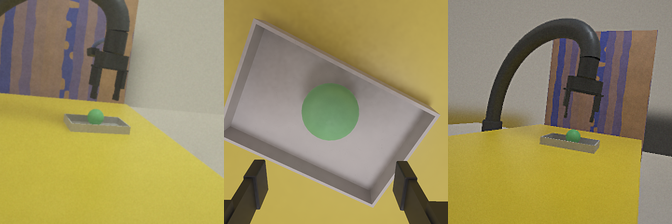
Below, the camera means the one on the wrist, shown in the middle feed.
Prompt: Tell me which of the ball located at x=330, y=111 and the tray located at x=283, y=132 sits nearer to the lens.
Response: ball

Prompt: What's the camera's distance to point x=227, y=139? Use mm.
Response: 205

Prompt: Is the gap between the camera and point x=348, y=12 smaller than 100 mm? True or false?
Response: False.

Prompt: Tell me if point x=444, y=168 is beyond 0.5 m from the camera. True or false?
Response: False.

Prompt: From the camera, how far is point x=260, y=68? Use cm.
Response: 20.1

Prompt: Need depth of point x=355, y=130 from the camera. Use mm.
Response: 216

